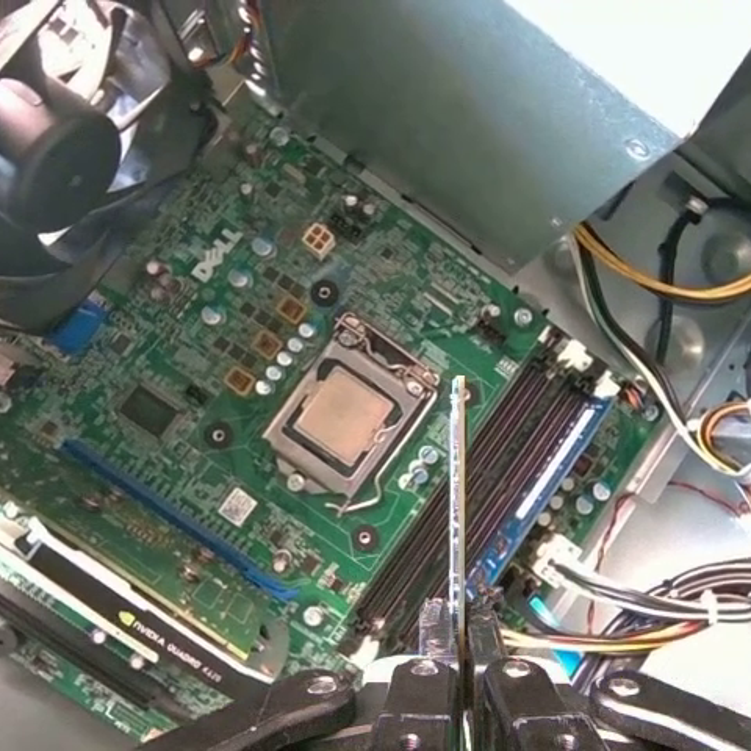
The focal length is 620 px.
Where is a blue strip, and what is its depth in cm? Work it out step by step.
Position in the image: (75, 449)
Edges: (64, 441), (292, 598)
Size in pixels = √((292 - 64)² + (598 - 441)²) = 277 px
Real size ≈ 11.2 cm
Distance from the camera = focal length × real size / size in pixels = 620 × 11.2 / 277 = 25.1 cm
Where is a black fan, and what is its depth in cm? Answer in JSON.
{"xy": [38, 149], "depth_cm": 14.8}
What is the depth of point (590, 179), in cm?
17.5
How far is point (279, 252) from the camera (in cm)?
26.7
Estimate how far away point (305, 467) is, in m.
0.261
